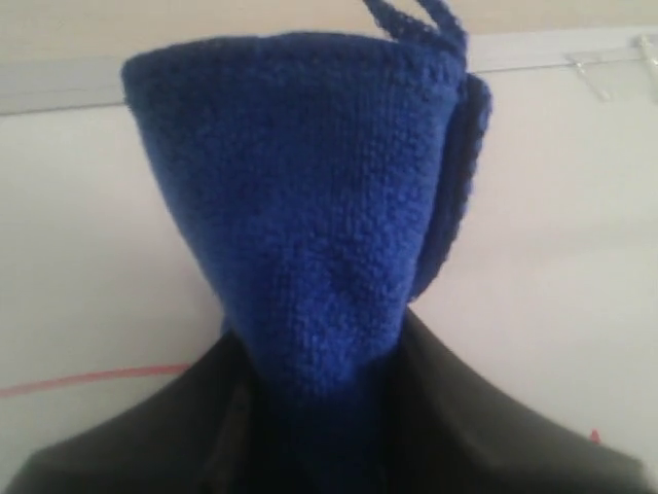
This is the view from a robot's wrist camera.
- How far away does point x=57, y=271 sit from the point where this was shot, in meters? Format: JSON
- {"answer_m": 0.139}
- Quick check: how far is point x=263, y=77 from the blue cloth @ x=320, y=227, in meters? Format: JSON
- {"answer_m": 0.025}
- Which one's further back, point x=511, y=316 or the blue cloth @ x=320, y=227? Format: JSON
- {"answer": "point x=511, y=316"}
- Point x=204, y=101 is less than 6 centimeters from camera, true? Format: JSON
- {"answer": false}
